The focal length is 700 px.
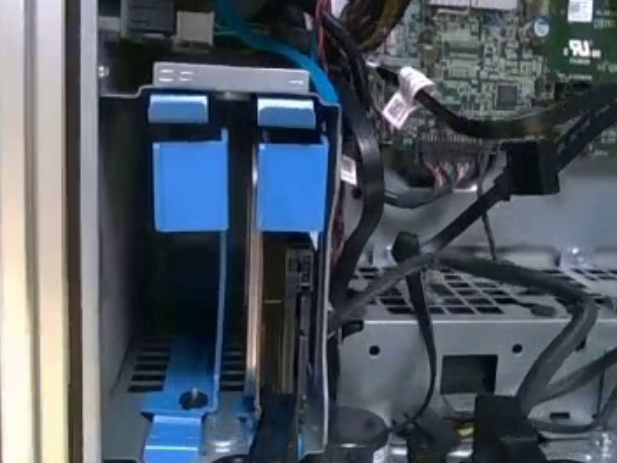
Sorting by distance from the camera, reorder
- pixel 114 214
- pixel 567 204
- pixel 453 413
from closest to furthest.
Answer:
pixel 114 214 → pixel 453 413 → pixel 567 204

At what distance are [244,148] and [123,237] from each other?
71mm

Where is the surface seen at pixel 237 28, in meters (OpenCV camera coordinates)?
(-0.026, -0.074, 0.252)

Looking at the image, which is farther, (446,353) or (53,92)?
(53,92)

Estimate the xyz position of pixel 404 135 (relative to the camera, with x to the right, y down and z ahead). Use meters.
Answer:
(0.048, -0.048, 0.343)

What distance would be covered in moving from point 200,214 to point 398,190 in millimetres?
165

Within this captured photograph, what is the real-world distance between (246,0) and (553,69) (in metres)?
0.168

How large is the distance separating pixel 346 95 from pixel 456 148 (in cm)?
11.1

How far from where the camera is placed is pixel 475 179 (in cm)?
35.2

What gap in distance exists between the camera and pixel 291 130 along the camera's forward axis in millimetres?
207

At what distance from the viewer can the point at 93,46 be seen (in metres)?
0.177

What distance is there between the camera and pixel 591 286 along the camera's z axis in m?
0.341

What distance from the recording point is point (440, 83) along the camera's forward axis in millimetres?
339

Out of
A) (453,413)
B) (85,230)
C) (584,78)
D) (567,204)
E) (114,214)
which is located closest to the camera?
(85,230)

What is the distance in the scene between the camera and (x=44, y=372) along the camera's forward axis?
1.204 ft

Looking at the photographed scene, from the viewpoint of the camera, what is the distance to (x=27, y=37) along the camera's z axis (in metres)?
0.334

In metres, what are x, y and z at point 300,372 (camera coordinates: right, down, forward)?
(-0.002, 0.045, 0.222)

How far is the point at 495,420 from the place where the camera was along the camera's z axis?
13.3 cm

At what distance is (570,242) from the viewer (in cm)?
37.9

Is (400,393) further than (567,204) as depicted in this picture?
No

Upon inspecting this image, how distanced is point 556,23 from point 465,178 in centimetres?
9.0

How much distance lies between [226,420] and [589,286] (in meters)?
0.200
